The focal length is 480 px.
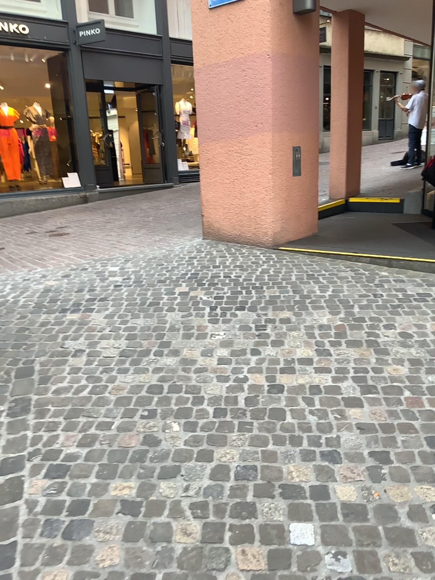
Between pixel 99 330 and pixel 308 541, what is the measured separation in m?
2.14

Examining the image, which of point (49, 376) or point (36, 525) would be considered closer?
point (36, 525)

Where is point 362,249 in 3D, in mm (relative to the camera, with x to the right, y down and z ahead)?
(1450, -342, 4801)

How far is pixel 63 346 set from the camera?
3.22 metres

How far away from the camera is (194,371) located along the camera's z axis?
9.27 feet

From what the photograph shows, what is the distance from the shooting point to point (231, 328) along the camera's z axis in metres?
3.33

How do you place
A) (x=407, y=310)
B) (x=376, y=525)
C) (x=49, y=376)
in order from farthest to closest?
(x=407, y=310) → (x=49, y=376) → (x=376, y=525)

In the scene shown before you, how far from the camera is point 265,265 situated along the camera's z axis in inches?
181

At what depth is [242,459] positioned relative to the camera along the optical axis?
6.92 ft

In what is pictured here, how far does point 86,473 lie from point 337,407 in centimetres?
123

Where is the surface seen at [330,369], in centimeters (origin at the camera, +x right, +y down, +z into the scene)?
(66, 49, 278)

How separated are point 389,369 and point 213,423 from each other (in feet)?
3.54

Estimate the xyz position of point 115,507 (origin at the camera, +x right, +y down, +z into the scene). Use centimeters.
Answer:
(-40, 88, 190)

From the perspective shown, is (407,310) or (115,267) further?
(115,267)

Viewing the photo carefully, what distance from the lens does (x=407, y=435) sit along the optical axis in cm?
219

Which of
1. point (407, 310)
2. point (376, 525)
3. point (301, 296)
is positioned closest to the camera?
point (376, 525)

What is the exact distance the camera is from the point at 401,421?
2273 mm

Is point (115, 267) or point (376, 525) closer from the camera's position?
point (376, 525)

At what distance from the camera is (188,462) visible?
2.12 m

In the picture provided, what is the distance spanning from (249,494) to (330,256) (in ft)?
10.4

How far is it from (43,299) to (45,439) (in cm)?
196

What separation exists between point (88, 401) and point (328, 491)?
4.43ft

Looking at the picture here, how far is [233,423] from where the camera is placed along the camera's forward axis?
2352mm
